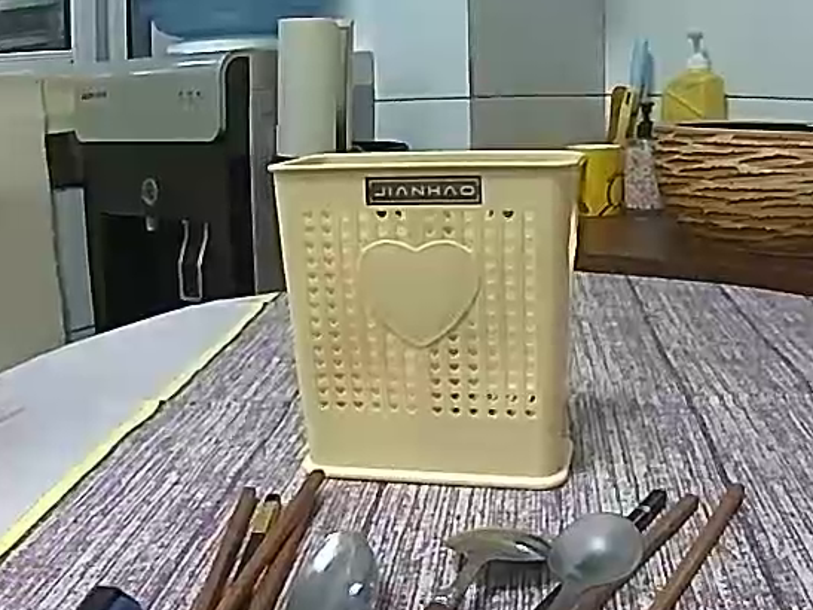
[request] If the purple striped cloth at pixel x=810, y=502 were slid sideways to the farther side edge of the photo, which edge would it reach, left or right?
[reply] left
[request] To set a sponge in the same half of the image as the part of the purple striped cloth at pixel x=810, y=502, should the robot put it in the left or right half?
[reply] right
